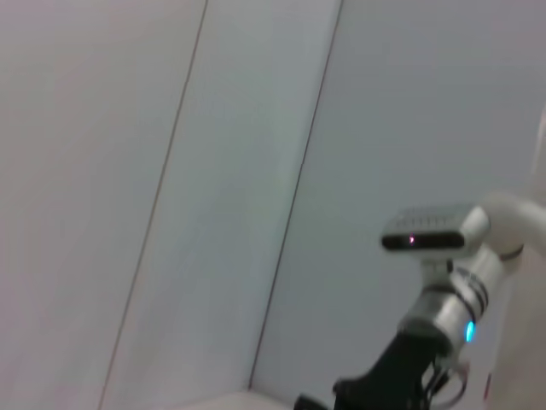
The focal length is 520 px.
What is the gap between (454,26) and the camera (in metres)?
0.901

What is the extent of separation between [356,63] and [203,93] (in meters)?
0.397

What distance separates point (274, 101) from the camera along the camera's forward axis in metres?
0.851

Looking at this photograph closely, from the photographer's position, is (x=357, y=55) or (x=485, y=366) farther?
(x=357, y=55)

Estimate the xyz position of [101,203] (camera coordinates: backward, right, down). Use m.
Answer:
(-0.561, -0.179, -0.004)

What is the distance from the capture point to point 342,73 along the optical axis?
97.6 centimetres

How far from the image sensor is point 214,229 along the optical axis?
76.7 centimetres

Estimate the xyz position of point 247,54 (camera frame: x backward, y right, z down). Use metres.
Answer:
(-0.752, -0.029, -0.222)

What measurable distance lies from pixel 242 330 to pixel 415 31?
2.005ft

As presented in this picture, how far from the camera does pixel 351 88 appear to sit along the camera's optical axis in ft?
3.172

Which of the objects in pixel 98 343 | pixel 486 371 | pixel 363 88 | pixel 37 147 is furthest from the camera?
pixel 363 88

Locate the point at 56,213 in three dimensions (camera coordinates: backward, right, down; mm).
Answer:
(-513, -207, 6)

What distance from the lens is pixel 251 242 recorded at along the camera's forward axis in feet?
2.880

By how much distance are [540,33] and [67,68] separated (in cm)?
73.4

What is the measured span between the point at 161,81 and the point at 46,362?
1.083 ft

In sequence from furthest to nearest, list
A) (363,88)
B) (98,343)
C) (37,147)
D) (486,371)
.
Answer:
1. (363,88)
2. (486,371)
3. (98,343)
4. (37,147)

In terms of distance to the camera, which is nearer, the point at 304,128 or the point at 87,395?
the point at 87,395

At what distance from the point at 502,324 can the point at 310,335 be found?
319 mm

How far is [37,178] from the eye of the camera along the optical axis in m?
0.485

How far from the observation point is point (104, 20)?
518mm

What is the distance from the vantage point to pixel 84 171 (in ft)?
1.745

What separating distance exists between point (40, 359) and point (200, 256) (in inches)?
10.59

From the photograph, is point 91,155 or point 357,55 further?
point 357,55
